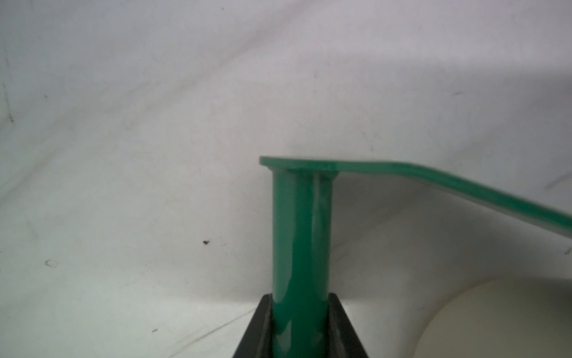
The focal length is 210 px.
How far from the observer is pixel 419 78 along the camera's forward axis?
3.33 inches

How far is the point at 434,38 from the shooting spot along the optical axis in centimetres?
8.3

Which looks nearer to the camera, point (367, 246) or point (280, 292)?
point (280, 292)

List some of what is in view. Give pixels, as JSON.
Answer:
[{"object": "small hoe", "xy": [301, 229]}, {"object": "storage box", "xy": [503, 320]}]

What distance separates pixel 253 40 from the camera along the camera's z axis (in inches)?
3.41

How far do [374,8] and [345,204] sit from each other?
0.074 meters

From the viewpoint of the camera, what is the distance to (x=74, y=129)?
0.094 m

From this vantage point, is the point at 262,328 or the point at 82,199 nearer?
the point at 262,328

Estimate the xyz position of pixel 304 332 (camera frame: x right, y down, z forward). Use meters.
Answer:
(0.006, 0.048, 0.069)

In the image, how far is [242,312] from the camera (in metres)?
0.100

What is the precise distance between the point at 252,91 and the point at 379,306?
0.107 m

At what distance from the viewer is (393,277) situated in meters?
0.094

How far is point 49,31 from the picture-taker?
0.090 meters

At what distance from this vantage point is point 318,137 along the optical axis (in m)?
0.089

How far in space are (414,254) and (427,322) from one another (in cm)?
3.3

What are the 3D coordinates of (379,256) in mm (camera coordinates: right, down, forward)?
(42, 33, 93)

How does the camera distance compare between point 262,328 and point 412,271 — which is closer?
point 262,328

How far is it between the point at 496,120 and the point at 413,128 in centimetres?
3.3
